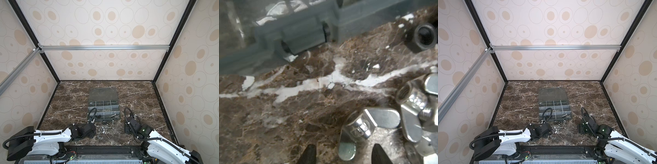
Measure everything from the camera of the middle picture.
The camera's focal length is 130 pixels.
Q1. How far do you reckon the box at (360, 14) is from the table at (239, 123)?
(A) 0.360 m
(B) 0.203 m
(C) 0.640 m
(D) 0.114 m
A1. (D) 0.114 m

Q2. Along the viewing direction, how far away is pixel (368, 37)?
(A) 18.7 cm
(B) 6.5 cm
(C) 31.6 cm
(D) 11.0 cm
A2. (D) 11.0 cm

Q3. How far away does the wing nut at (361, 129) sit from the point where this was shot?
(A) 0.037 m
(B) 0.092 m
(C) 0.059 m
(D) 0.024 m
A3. (B) 0.092 m

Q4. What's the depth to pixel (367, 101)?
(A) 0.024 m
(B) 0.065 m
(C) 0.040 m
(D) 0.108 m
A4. (D) 0.108 m

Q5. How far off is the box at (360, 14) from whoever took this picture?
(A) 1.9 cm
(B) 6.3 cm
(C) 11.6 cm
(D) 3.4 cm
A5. (B) 6.3 cm

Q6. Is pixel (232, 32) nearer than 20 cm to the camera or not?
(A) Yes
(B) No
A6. (A) Yes

